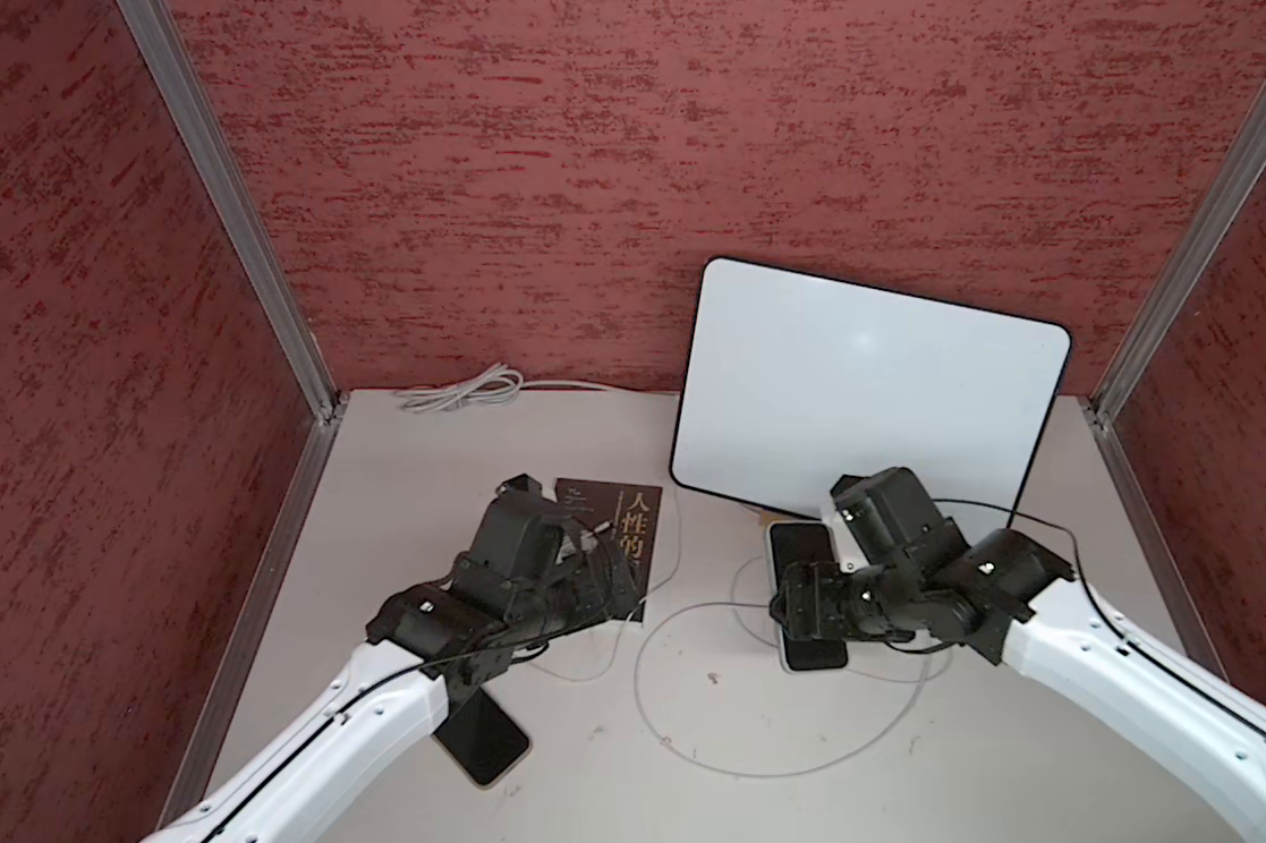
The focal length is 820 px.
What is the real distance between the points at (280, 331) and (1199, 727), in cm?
114.2
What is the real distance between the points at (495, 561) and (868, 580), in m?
0.300
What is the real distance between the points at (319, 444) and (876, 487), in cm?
93.3
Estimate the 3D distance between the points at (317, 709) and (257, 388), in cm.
74.1
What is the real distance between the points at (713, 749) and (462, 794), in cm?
27.0
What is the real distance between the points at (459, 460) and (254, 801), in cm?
75.6
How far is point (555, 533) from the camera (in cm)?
62.1
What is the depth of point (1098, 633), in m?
0.509
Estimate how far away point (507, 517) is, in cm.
59.6
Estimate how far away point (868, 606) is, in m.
0.668
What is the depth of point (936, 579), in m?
0.561
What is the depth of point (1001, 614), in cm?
52.5
